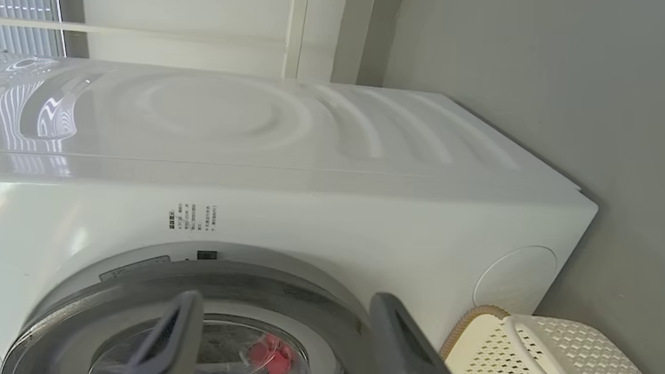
Input: 30 centimeters — is the surface at (601, 61) closer than that to the camera? Answer in JSON.
Output: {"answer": false}
Input: So which is further, the surface at (621, 316) or the surface at (500, 156)? Answer in JSON.
Output: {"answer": "surface at (500, 156)"}
Input: I'm checking: the surface at (610, 57) further than 30 centimeters from the camera? Answer in JSON.
Output: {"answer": true}
Input: please estimate depth for the surface at (172, 41)
Give it in centimeters. Answer in JSON.
Output: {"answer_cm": 123.3}
